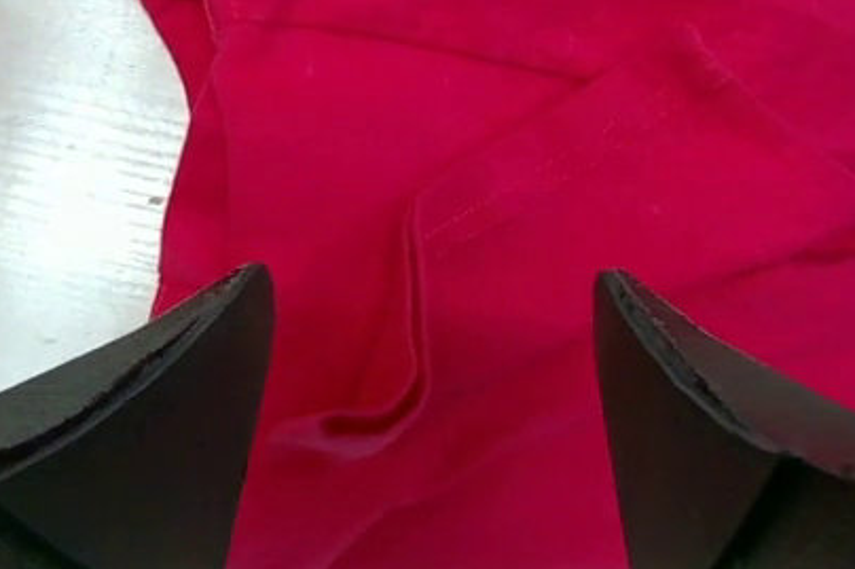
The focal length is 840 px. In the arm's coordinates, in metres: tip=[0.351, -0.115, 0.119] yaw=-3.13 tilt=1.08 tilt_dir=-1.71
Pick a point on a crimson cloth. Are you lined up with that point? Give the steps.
Crimson cloth: pixel (479, 83)
Spot straight below the gripper: (360, 302)
Gap right in the picture ≈ 0.034 m
Gap up in the picture ≈ 0.068 m
Picture right, in the arm's axes = (cos(yaw), sin(yaw)) = (cos(-3.13), sin(-3.13)) = (-1.000, -0.012)
Picture up, in the arm's axes = (-sin(yaw), cos(yaw)) = (0.012, -1.000)
Move = gap right × picture right + gap up × picture up = 0.034 × (-1.000, -0.012) + 0.068 × (0.012, -1.000) = (-0.033, -0.068) m
Goal = tip + move = (0.351, -0.115) + (-0.033, -0.068) = (0.318, -0.183) m
Length of the move = √((-0.033)² + (-0.068)²) = 0.076 m
Lined up (within 0.02 m)? 0.076 ≥ 0.02, so no
